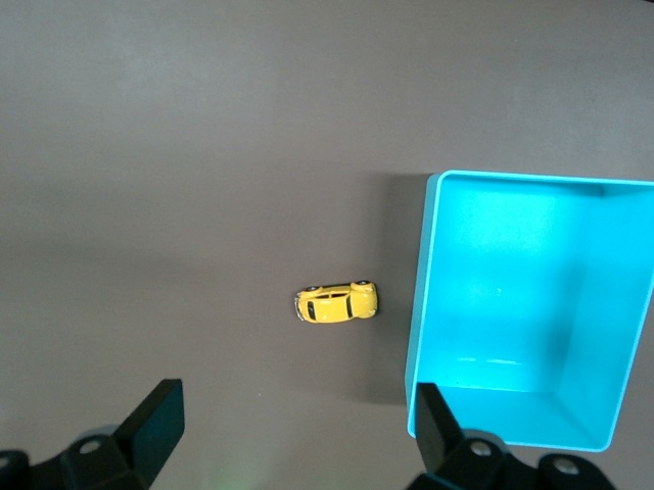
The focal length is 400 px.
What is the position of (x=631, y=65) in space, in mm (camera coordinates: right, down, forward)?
(349, -209, 453)

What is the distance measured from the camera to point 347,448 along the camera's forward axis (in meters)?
0.594

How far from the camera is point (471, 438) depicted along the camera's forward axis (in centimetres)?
11.2

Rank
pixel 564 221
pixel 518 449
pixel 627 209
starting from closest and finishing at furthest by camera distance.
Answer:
pixel 627 209, pixel 564 221, pixel 518 449

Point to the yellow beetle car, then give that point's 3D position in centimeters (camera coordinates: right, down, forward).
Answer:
(337, 302), at (1.0, 7.1, 50.2)

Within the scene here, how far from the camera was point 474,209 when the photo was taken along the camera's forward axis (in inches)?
19.69

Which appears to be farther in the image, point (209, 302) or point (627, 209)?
point (209, 302)

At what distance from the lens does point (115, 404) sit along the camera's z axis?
1.944ft

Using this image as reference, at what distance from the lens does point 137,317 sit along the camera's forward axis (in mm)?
556

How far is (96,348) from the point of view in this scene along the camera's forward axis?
0.571 m

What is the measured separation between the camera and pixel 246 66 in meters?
0.472

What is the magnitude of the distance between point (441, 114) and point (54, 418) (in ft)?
2.337

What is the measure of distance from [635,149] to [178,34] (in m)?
0.567

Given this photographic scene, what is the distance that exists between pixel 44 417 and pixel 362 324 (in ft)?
1.678

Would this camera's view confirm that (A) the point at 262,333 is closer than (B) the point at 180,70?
No

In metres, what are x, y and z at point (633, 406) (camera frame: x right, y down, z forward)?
(0.429, 0.227, 0.554)

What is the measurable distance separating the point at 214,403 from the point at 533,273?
487 millimetres

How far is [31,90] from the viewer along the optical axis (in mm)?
488
